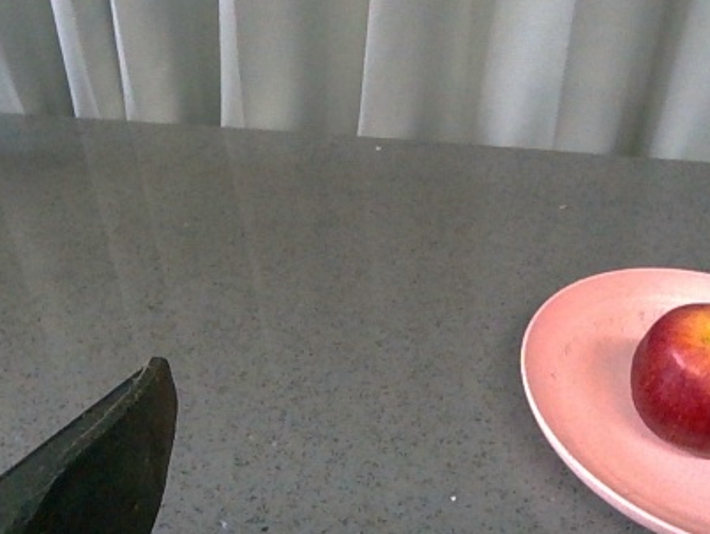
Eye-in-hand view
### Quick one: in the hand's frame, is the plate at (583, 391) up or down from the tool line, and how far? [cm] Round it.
22 cm down

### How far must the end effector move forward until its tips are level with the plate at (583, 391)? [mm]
246 mm

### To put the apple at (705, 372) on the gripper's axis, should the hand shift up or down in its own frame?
Down

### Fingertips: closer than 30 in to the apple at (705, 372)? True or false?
True

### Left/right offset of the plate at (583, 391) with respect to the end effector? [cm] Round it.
11 cm to the right

